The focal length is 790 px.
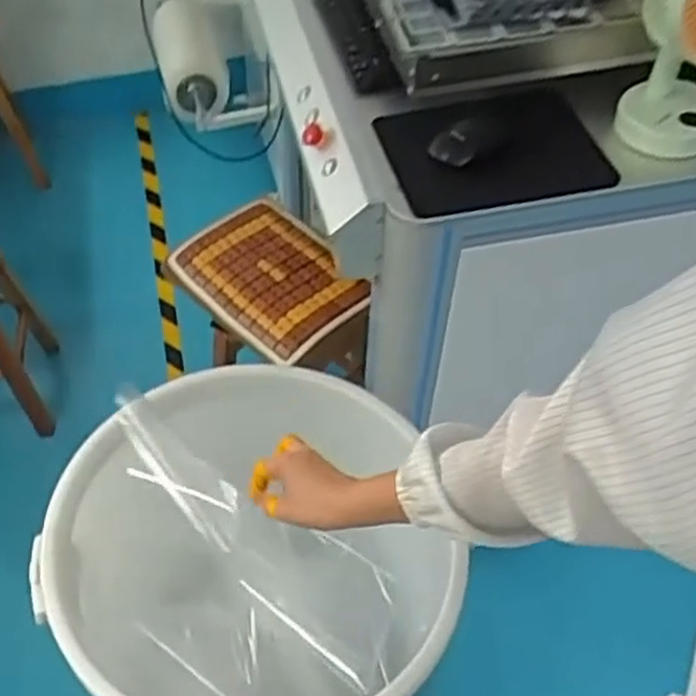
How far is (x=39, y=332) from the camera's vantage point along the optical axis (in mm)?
1715

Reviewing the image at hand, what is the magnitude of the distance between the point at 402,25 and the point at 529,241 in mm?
293

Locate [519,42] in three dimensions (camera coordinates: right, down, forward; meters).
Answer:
(0.191, -0.347, 0.992)

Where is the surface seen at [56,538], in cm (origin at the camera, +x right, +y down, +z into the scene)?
(-35.2, 23.0, 90.7)

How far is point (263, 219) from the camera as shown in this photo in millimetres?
1418

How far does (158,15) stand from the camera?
1902 millimetres

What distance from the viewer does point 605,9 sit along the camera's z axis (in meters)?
1.012

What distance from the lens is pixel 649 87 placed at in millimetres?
1011

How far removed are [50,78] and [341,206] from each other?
1520mm

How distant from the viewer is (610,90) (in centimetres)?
103.9

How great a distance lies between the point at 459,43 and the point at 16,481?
125.8 cm

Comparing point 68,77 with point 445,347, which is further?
point 68,77

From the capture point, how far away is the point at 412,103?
106.1cm

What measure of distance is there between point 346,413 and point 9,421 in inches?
35.44

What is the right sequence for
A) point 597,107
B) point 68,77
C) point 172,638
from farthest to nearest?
1. point 68,77
2. point 172,638
3. point 597,107

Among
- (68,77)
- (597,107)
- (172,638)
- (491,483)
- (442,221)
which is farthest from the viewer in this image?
(68,77)

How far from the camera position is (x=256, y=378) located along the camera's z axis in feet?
3.670

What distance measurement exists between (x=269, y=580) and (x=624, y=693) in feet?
2.375

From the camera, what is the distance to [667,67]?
0.996 meters

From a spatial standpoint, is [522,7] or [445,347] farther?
[445,347]

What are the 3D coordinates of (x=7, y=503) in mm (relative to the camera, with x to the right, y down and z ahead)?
(-733, 333, 1609)

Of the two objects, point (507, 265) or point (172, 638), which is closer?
point (507, 265)

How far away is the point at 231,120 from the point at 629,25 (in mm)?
1025
